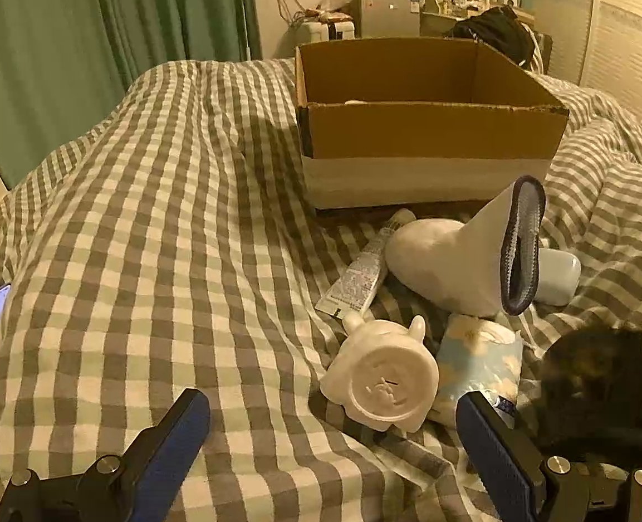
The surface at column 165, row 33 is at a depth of 167.9cm.
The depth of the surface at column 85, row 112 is 113.0cm.
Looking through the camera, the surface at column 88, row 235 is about 14.6cm away.
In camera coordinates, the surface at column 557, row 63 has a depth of 195.8cm.
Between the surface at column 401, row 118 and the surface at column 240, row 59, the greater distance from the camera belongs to the surface at column 240, row 59.
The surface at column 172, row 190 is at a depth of 21.5cm.
